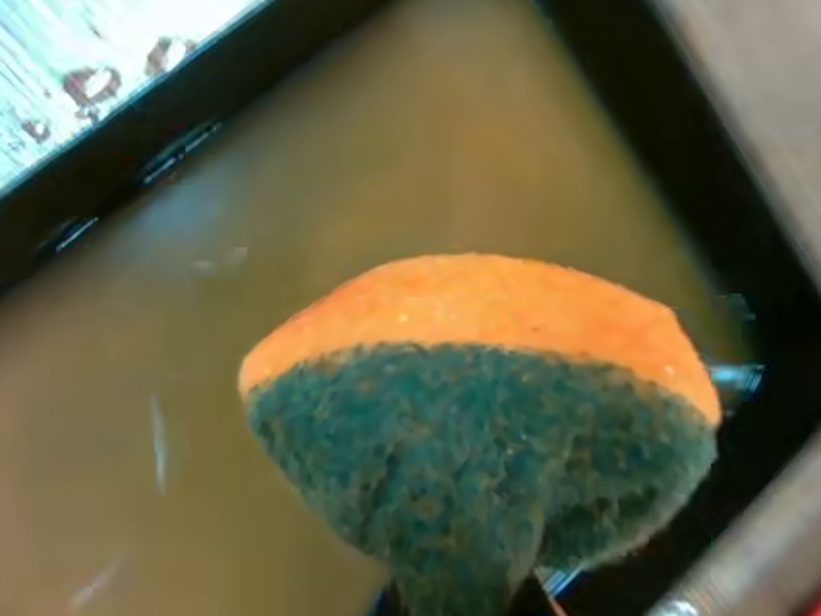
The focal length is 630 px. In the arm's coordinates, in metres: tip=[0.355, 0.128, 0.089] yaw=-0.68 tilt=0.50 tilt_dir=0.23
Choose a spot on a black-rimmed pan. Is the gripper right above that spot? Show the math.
Black-rimmed pan: at (80, 389)
Spot straight below the gripper: (358, 440)
Offset right in the picture ≈ -0.073 m
Offset up in the picture ≈ 0.018 m
Picture right, in the arm's axes = (cos(yaw), sin(yaw)) = (cos(-0.68), sin(-0.68)) = (0.778, -0.629)
Picture up, in the arm's axes = (-sin(yaw), cos(yaw)) = (0.629, 0.778)
Move = offset right * picture right + offset up * picture up = -0.073 * (0.778, -0.629) + 0.018 * (0.629, 0.778) = (-0.045, 0.060) m
New position = tip + move = (0.355, 0.128) + (-0.045, 0.060) = (0.310, 0.188) m
Length of the move = sqrt((-0.045)^2 + 0.060^2) = 0.075 m
Lined up (within 0.02 m)? 0.075 >= 0.02, so no
